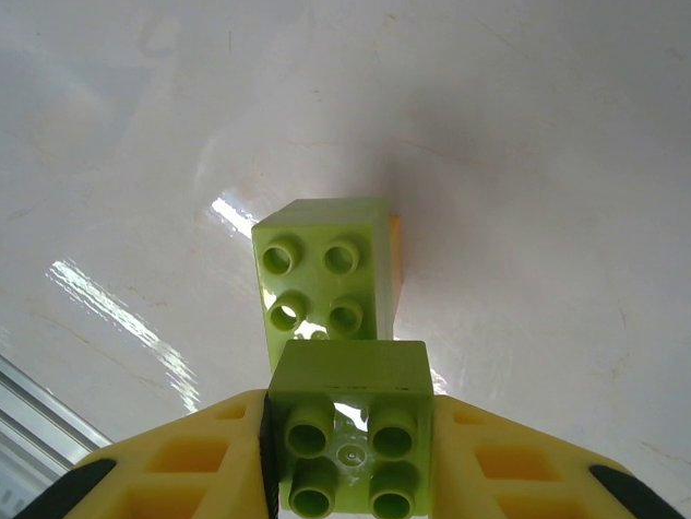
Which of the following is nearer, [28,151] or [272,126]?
[272,126]

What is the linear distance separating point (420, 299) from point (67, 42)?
0.628 ft

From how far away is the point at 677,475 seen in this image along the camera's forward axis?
0.628ft

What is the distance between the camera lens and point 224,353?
0.22m

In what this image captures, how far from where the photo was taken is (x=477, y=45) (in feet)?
0.50

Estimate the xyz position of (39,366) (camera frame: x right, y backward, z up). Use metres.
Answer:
(-0.185, -0.257, -0.065)

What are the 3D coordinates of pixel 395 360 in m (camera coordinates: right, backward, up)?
(0.011, -0.093, -0.022)

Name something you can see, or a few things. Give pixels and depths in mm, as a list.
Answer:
- started carrot (323, 282): 114 mm

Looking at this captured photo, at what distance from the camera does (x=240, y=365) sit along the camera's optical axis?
224mm

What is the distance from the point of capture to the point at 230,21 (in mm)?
168

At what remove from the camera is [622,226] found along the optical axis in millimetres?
163

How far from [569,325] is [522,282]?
27 millimetres

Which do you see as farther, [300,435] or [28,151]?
[28,151]

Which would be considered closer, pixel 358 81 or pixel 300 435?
pixel 300 435

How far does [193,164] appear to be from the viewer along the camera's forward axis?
7.55 inches

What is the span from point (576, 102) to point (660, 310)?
90 millimetres

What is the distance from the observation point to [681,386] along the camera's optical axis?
178 mm

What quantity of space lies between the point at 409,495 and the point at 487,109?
0.438 feet
